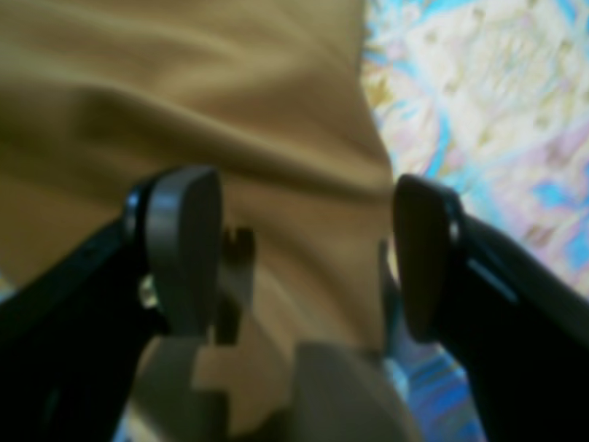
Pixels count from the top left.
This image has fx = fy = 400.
Q: distance camera the spot at pixel 428,129
Answer in centimetres. Digits only.
A: 21.5
Q: What is the depth value of the spot at pixel 318,80 (centimetres)? Digits only.
A: 18.2
Q: how far away is the spot at pixel 369,137 from the camera in this shot
Answer in centimetres. Digits only.
A: 18.2
